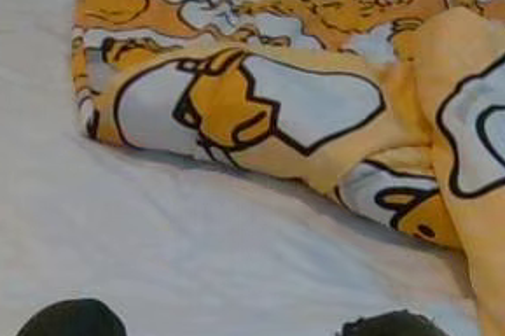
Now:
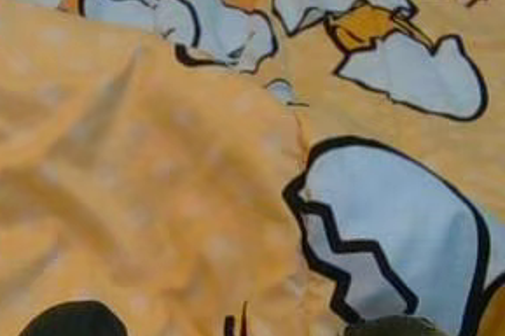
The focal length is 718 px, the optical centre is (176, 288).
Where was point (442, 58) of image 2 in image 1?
out of view
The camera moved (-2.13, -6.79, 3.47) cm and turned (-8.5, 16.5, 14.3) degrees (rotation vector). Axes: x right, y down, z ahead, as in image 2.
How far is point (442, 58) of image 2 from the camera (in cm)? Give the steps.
Same point in image 1: out of view, so can't triangulate
Depth by eye ≈ 58.9 cm
